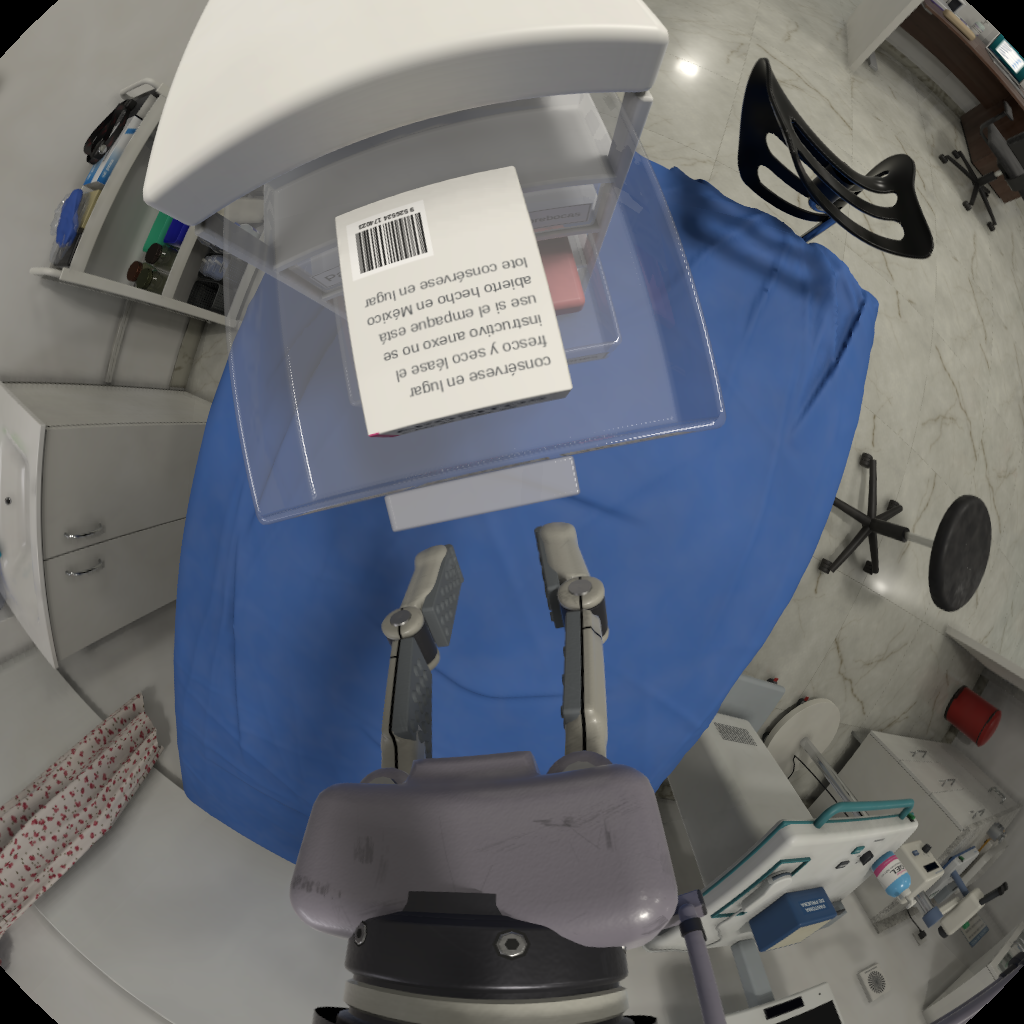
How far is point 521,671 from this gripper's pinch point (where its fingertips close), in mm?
328

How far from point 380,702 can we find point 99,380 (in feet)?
4.456

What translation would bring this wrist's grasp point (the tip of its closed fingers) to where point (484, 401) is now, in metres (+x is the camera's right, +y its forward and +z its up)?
(-0.004, 0.001, 0.057)

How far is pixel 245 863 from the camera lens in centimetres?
53.1

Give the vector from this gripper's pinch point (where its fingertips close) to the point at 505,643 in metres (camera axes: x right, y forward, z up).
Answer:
(-0.002, 0.286, -0.115)

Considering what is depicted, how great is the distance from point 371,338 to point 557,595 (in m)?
0.102

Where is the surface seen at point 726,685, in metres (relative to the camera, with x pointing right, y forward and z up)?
(0.248, 0.403, -0.200)

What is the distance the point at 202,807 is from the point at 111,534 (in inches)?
26.77

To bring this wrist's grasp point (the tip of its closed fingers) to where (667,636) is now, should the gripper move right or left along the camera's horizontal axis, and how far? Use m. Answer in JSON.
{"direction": "right", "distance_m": 0.170}

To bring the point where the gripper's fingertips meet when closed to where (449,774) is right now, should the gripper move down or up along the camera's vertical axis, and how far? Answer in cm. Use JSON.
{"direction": "down", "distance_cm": 2.0}

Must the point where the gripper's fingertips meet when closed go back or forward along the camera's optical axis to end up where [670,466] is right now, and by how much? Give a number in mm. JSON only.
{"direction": "forward", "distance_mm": 245}

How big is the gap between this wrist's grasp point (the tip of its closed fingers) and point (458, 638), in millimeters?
312

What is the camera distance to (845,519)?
1163mm

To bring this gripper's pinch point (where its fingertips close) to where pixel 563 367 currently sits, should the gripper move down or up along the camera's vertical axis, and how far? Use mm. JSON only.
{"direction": "up", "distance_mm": 67}

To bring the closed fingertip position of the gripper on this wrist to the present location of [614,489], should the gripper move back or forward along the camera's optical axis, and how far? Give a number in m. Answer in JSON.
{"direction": "forward", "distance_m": 0.251}

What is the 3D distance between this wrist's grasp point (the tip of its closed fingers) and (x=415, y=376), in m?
0.071

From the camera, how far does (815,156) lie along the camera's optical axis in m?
0.211

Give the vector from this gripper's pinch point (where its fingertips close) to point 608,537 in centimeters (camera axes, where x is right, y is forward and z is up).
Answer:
(9.8, 26.1, -0.3)

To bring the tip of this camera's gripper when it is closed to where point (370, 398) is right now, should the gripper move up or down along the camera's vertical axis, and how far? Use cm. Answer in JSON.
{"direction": "up", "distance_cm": 5.9}

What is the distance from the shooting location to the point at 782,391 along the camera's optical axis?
1.148 ft
